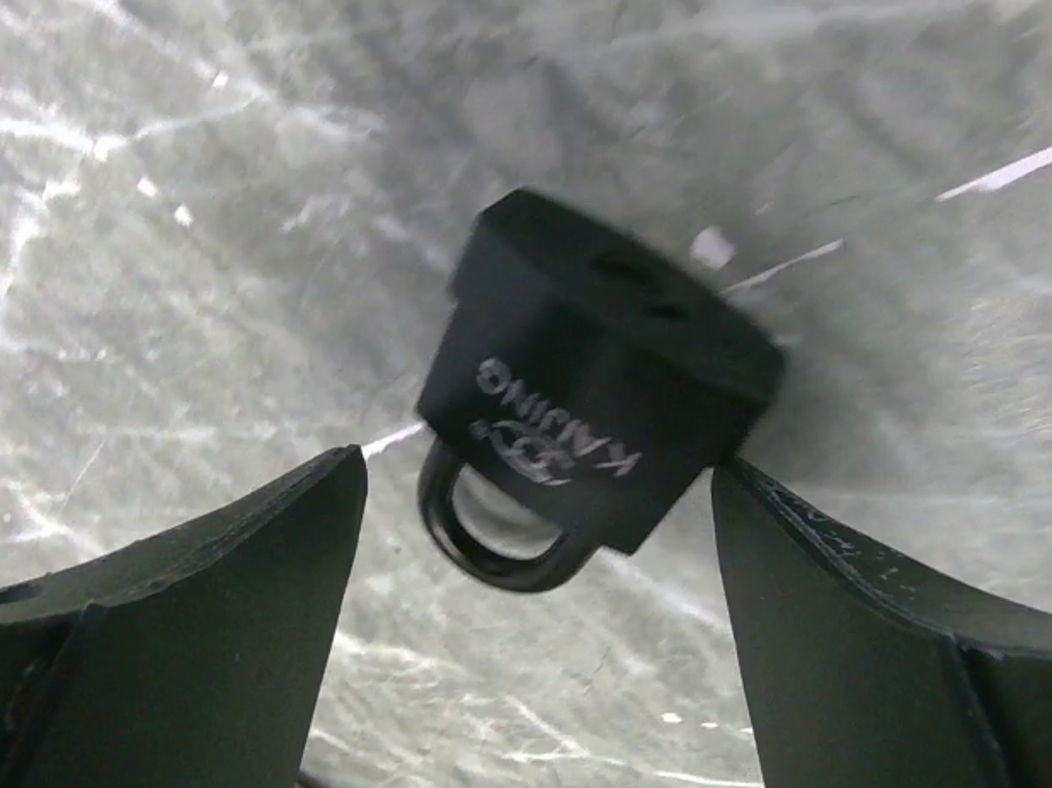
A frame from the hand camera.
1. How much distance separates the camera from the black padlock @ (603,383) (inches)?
Around 4.8 in.
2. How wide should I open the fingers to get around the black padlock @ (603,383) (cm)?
I'd put it at 5.1 cm.
